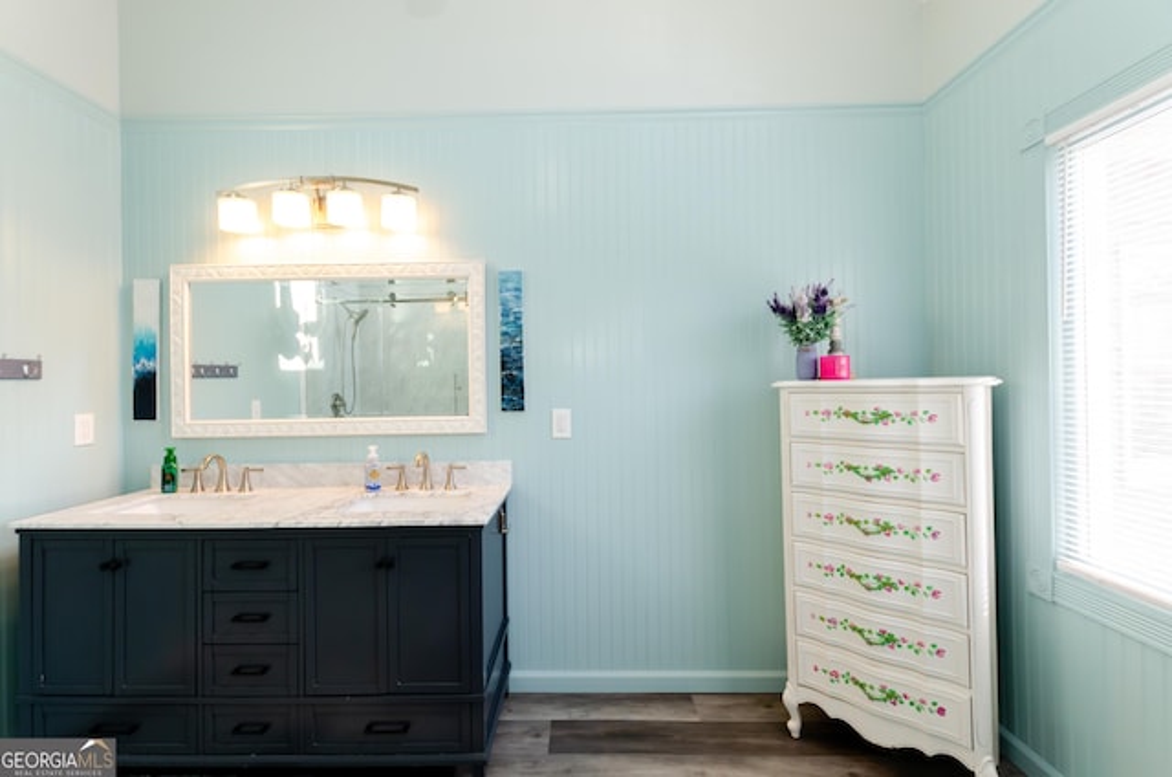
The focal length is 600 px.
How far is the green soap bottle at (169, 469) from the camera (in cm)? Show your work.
Edge pixels: (170, 446), (169, 493)
Physical size: about 19.9 cm
Apparent size = sqrt((170 - 169)^2 + (493 - 446)^2) = 47 px
Distance = focal length * physical size / apparent size = 600 * 19.9 / 47 = 254.0 cm
